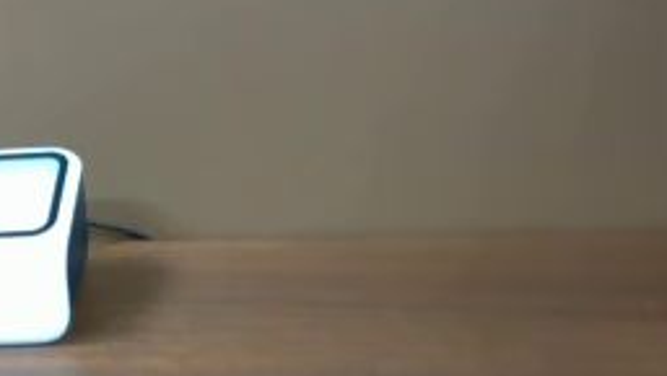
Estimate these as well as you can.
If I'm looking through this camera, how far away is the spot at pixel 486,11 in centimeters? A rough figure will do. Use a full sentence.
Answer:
Along the camera's viewing axis, the spot at pixel 486,11 is 59 cm out.
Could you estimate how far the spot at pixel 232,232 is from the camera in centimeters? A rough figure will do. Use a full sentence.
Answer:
The spot at pixel 232,232 has a depth from the camera of 64 cm.
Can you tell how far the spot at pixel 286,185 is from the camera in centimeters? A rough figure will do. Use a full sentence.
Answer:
Looking through the camera, the spot at pixel 286,185 is about 62 cm away.
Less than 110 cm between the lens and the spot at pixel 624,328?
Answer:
yes
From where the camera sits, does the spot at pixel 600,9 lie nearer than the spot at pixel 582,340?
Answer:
no
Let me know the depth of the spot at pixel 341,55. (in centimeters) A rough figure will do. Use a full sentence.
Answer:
The estimated depth of the spot at pixel 341,55 from the camera is 59 cm.
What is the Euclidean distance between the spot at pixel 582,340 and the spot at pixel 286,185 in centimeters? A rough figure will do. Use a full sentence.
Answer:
The direct distance between the spot at pixel 582,340 and the spot at pixel 286,185 works out to 23 cm.
